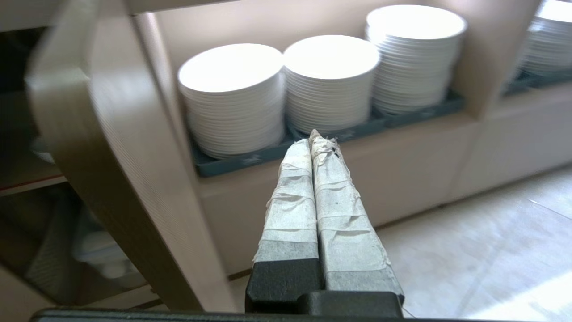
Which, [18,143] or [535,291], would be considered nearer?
[18,143]

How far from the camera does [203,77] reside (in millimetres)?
658

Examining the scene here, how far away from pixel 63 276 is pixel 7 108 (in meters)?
0.488

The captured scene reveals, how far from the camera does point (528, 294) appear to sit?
871mm

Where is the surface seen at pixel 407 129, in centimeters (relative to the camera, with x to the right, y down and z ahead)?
(34.8, -9.5, 82.9)

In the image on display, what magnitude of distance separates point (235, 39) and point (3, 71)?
61.2 cm

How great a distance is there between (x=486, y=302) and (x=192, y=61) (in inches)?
42.80

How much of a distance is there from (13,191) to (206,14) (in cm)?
60.0

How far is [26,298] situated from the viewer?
2.162 feet

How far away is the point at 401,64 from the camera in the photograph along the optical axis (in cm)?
75.0

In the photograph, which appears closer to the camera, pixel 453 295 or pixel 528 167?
pixel 453 295

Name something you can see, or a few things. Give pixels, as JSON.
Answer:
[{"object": "open door", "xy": [112, 147]}]

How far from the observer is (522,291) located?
2.882 feet

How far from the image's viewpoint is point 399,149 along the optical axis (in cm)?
80.8

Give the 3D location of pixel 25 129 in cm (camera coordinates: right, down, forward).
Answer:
(-71.6, -9.0, 77.5)

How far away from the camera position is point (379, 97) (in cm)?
83.4

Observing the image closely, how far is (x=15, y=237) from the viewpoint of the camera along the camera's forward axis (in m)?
0.720
